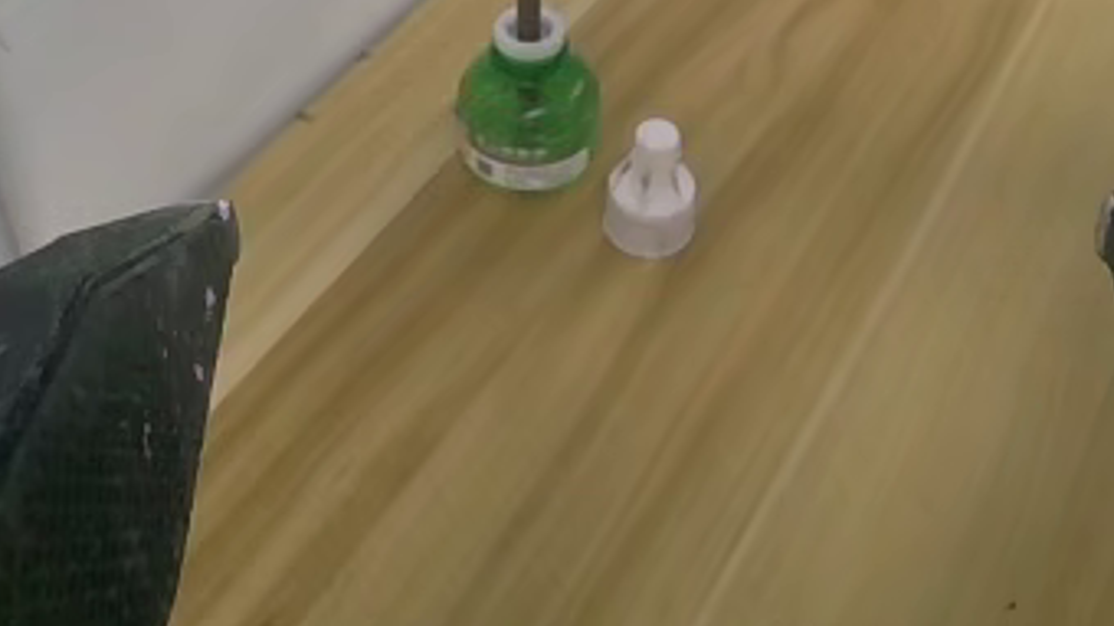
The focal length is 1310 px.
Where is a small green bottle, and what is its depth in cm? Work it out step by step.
Pixel: (529, 90)
Edges: (466, 73), (594, 73)
Span in pixels = 594 - 466 = 128 px
Physical span ≈ 4.1 cm
Depth = focal length · physical span / span in pixels = 1310 · 4.1 / 128 = 42.0 cm
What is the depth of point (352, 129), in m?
0.454
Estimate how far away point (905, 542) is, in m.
0.337
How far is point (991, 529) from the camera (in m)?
0.339
